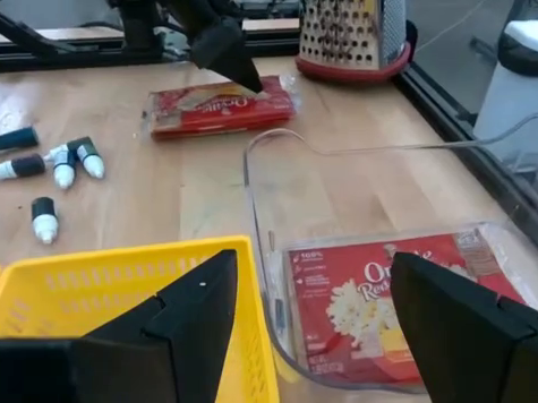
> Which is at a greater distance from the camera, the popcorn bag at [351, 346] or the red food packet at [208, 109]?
the red food packet
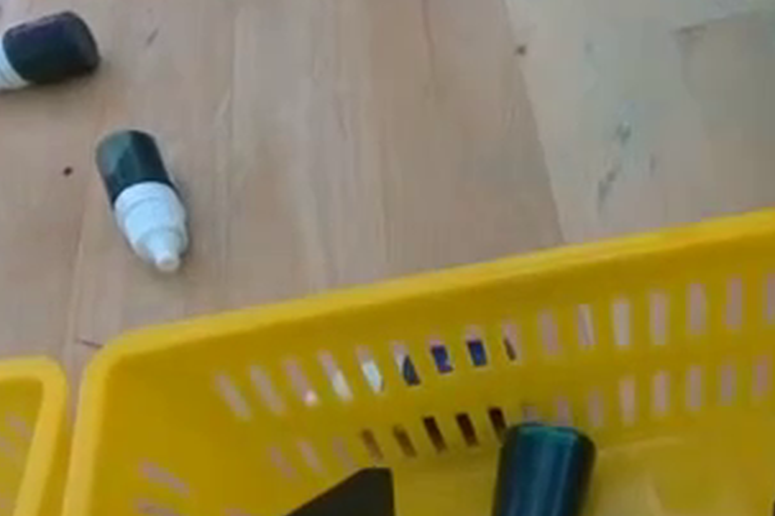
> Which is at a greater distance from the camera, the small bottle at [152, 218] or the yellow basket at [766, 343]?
the small bottle
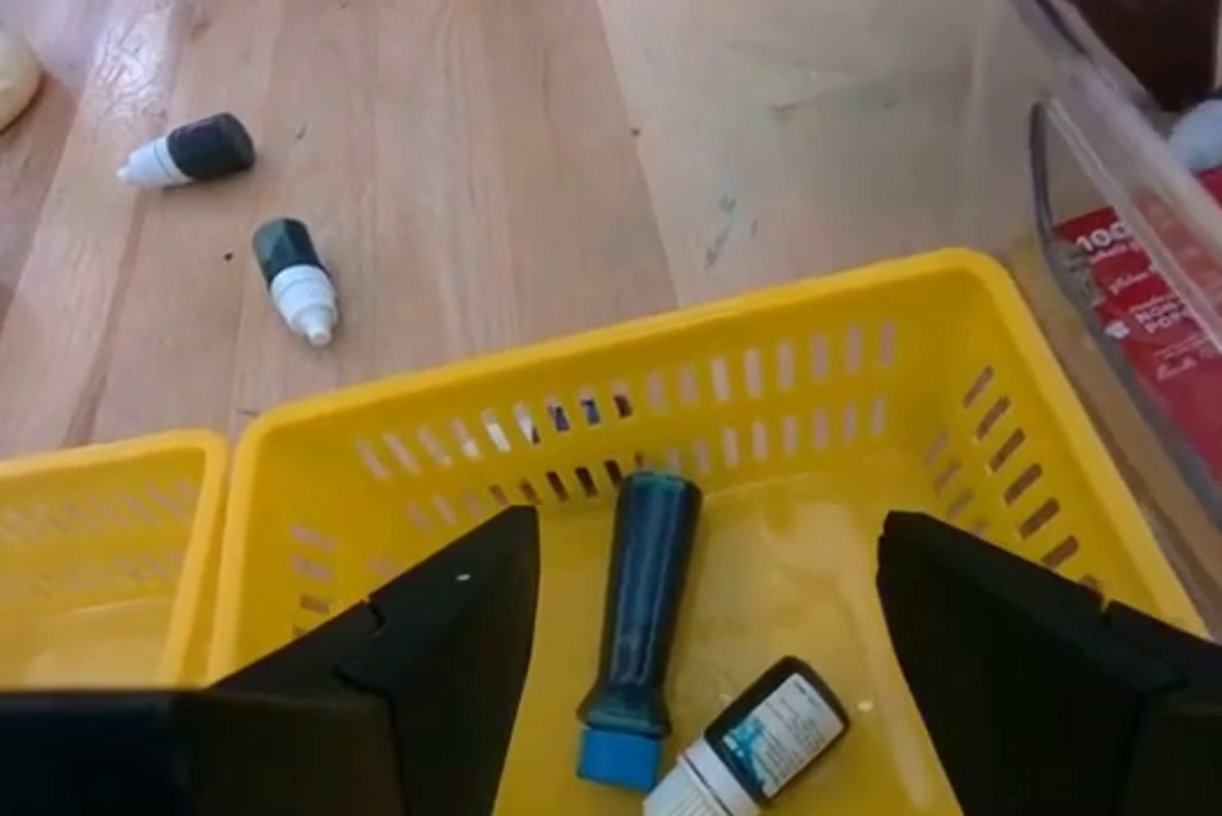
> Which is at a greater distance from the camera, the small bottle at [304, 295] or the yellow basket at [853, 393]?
the small bottle
